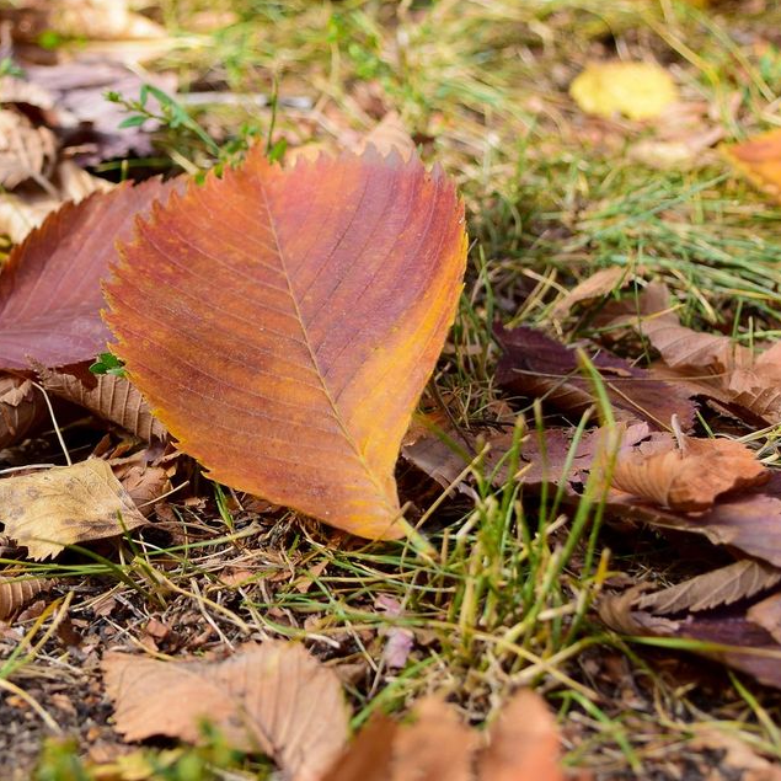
The real width of the orange leaf fragment @ 295,325 is roughly 6.3 cm.
In camera coordinates, the orange leaf fragment @ 295,325 has a depth of 30.4 cm.
